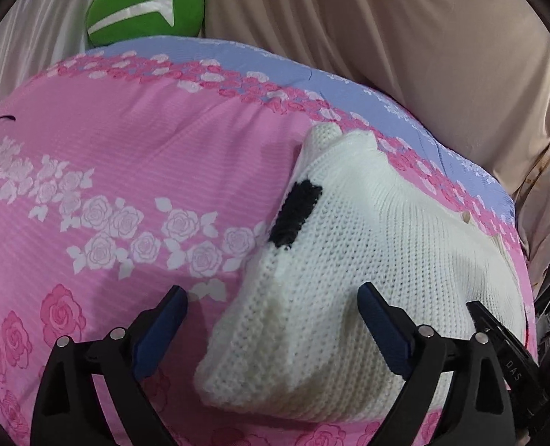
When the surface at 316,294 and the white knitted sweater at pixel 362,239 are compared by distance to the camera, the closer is the surface at 316,294.
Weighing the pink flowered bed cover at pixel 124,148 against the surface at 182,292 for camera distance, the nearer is the surface at 182,292.
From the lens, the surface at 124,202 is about 12.9 cm away.
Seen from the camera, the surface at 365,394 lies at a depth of 8.1 cm.
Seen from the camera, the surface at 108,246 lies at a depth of 11.0 cm.
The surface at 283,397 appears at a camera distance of 7.6 cm.
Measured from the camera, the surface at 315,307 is 10.0 cm away.
